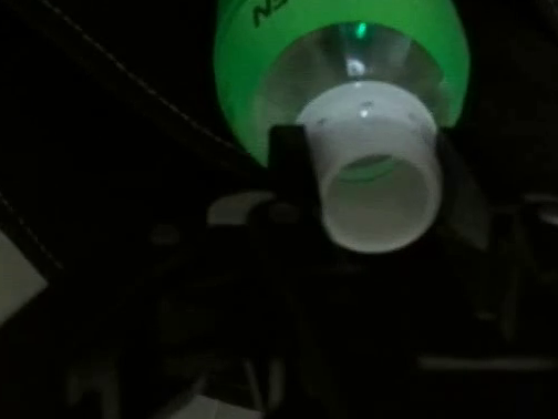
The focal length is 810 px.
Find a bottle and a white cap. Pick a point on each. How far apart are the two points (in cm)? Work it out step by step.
Bottle: pixel (340, 37), depth: about 18.6 cm
White cap: pixel (370, 125), depth: about 16.4 cm
Gap in the image plane: about 2.0 cm
Depth gap = 18.6 - 16.4 = 2.2 cm
Distance = sqrt(gap in the image plane^2 + depth gap^2) = sqrt(2.0^2 + 2.2^2) = 3.0 cm
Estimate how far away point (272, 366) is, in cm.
10.9
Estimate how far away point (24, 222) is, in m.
0.310
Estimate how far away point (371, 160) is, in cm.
16.0
